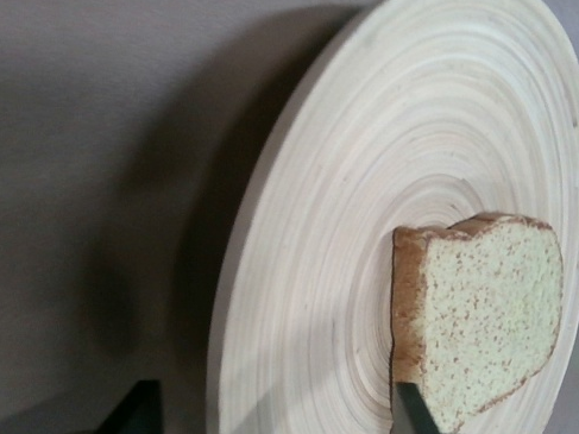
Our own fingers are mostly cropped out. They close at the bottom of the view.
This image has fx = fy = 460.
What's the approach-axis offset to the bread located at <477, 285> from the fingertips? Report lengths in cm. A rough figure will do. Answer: Around 8 centimetres to go.
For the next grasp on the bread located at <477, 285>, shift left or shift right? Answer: The bread located at <477, 285>? right.
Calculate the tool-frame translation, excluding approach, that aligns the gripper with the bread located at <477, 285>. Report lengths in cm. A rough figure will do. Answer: Go 10 centimetres right and 3 centimetres up.
